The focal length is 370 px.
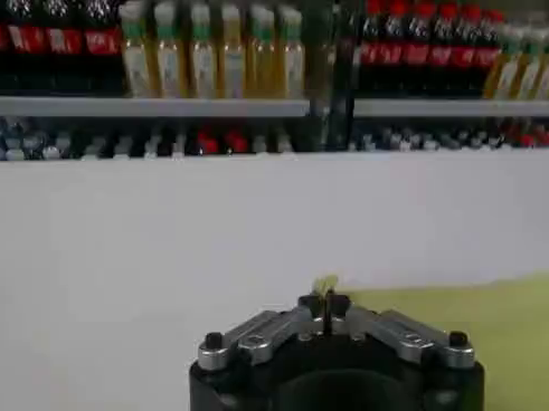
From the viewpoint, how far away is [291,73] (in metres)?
0.93

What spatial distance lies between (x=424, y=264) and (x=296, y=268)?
103mm

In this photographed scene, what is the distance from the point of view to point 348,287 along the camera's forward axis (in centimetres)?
25.8

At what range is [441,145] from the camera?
118.6 centimetres

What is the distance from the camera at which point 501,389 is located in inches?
7.67

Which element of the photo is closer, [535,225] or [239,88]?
[535,225]

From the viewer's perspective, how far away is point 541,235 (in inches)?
12.86

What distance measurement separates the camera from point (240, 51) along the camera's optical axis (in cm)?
89.2

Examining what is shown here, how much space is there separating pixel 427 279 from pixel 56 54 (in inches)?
35.60

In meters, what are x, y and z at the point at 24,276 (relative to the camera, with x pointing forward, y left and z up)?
(0.260, 0.169, -0.048)

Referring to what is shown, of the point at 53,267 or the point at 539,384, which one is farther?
the point at 53,267

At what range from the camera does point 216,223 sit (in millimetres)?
323

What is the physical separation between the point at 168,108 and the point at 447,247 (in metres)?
0.77

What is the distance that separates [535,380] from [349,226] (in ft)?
0.57

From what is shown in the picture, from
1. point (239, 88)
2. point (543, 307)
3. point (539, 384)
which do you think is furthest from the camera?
point (239, 88)

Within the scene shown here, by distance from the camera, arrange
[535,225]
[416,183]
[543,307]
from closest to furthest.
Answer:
[543,307]
[535,225]
[416,183]

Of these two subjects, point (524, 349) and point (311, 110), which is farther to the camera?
point (311, 110)

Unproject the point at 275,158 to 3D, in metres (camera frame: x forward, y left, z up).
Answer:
(0.449, -0.002, 0.057)

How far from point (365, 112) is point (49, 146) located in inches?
31.80

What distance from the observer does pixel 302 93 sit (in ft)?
3.12

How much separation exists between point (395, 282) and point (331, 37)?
2.249 ft

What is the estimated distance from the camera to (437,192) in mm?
391

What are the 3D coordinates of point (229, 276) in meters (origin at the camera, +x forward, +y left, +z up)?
(0.265, 0.031, -0.051)
